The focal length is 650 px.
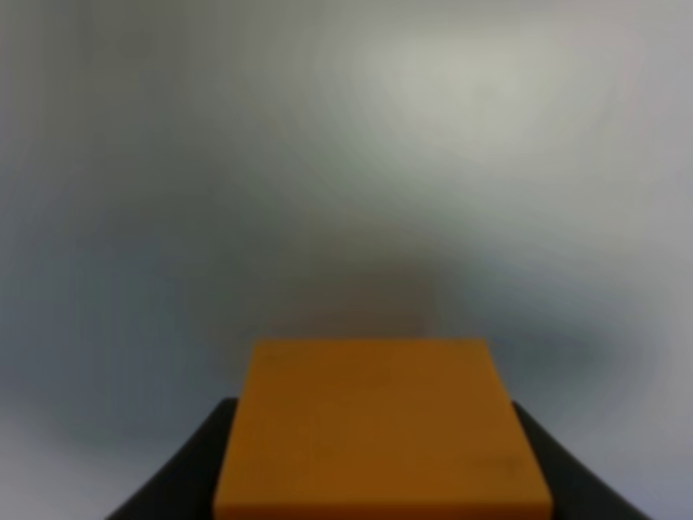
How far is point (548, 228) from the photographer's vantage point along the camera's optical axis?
0.134 meters

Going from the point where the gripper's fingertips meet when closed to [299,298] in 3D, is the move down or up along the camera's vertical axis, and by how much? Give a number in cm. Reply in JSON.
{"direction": "up", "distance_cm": 2.3}

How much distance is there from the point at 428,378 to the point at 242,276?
4.6 cm

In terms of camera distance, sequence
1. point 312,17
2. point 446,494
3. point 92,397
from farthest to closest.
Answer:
point 92,397 > point 312,17 > point 446,494

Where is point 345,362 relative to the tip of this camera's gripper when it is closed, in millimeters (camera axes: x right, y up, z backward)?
(-5, 13, 10)

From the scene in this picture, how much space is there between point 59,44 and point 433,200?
0.243 feet

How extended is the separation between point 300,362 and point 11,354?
0.064 metres

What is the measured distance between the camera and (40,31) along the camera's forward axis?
0.381 ft

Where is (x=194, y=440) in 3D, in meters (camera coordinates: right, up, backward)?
(-0.025, -0.027, -0.102)

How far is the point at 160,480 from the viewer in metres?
0.091

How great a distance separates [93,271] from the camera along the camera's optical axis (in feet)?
0.422

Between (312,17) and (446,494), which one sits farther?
(312,17)

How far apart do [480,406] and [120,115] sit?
0.268ft

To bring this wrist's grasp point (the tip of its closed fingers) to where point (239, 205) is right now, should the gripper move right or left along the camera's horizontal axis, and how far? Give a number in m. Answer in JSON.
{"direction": "left", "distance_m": 0.025}

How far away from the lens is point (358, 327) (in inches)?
5.55

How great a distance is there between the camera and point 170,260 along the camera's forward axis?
0.129 m

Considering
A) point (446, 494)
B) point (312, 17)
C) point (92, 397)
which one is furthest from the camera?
point (92, 397)

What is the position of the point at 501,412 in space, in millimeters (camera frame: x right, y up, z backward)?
(23, -23, -101)

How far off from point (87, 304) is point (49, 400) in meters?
0.025

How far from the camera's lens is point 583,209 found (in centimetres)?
13.2

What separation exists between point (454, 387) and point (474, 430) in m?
0.012

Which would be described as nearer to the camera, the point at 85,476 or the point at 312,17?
the point at 312,17

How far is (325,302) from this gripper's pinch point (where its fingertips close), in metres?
0.028

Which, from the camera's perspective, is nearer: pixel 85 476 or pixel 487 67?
pixel 487 67

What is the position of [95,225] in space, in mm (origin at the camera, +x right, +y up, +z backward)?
(-49, 7, -125)

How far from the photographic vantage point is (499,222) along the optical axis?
5.23 inches

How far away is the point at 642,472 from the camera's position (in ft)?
0.505
